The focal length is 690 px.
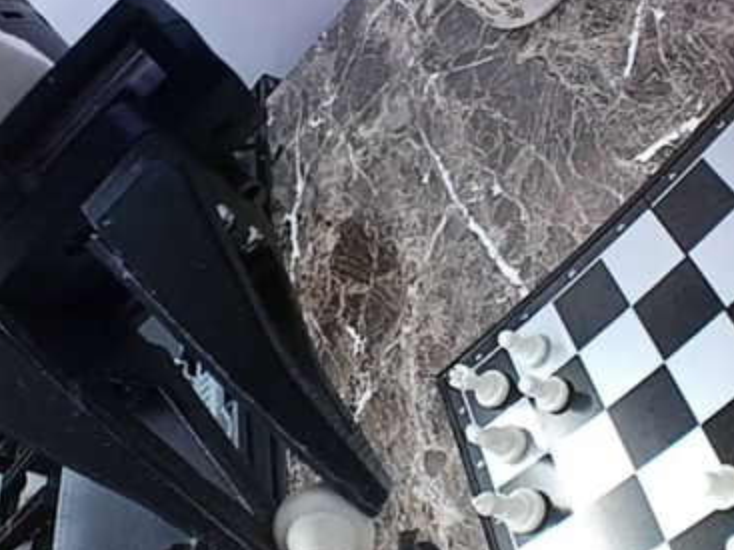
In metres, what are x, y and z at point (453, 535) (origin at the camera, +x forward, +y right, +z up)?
(0.329, 0.045, -0.131)

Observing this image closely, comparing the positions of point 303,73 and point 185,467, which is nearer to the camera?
point 185,467

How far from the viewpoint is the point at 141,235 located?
11.0cm

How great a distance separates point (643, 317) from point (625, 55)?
16.1 centimetres

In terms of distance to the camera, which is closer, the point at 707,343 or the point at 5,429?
the point at 5,429

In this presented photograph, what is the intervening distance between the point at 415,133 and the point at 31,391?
409 mm

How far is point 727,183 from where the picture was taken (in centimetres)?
26.0

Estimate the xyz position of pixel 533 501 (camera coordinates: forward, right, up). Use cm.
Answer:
(27.5, 7.1, -9.5)

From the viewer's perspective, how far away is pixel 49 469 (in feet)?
2.856

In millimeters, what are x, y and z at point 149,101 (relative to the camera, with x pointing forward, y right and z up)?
(123, -41, 33)

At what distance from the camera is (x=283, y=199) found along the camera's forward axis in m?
0.623

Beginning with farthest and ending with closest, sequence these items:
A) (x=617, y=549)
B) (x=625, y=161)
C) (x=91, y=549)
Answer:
(x=91, y=549) > (x=625, y=161) > (x=617, y=549)

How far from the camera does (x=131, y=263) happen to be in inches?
4.36

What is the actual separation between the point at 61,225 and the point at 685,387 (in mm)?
228

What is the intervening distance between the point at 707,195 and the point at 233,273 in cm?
22.8

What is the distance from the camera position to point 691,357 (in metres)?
0.249

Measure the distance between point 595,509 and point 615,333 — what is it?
0.074 m

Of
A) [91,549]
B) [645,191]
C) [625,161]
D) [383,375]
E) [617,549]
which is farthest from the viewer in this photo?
[91,549]

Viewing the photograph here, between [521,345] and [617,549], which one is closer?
[617,549]

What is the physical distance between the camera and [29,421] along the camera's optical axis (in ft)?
0.368

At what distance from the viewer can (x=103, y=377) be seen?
0.429ft

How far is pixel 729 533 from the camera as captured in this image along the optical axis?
0.209 m

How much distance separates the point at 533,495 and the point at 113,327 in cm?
19.5
